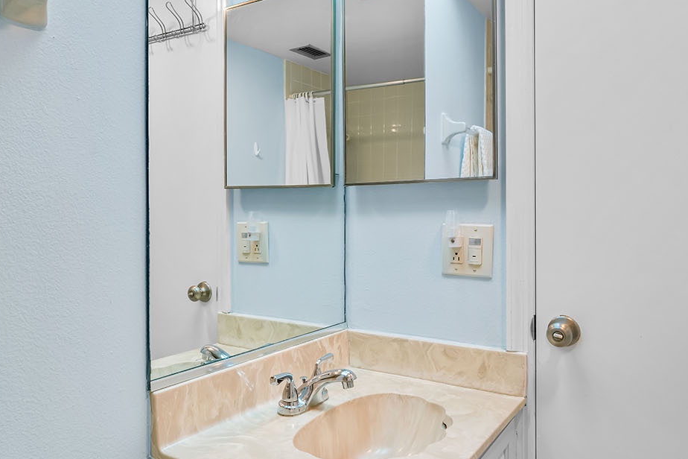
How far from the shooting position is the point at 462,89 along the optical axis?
144cm

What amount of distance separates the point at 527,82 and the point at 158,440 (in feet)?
3.79

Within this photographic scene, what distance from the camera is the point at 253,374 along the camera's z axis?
4.26ft

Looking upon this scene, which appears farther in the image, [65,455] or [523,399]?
[523,399]

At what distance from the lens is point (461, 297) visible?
1.48 meters

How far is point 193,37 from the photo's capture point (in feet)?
3.95

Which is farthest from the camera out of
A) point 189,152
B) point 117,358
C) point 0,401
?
point 189,152

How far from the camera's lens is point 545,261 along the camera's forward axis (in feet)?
4.45

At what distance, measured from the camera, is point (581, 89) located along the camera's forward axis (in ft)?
4.22

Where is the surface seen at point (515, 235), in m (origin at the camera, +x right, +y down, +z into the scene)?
(0.43, 0.01, 1.37)

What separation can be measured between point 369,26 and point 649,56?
0.73 meters

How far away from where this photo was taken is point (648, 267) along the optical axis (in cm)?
123

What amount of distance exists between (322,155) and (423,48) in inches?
16.2

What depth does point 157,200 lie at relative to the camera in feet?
3.53

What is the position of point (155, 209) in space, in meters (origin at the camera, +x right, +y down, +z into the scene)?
(-0.37, -0.04, 1.07)

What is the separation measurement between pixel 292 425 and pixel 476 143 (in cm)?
82

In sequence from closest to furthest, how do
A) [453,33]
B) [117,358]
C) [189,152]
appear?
1. [117,358]
2. [189,152]
3. [453,33]

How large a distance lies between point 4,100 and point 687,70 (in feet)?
4.33

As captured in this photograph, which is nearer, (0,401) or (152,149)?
(0,401)

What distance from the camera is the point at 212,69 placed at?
1.28m

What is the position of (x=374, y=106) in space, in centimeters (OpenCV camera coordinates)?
(9, -36, 158)

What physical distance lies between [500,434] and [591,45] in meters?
0.93

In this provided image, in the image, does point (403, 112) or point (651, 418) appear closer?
point (651, 418)
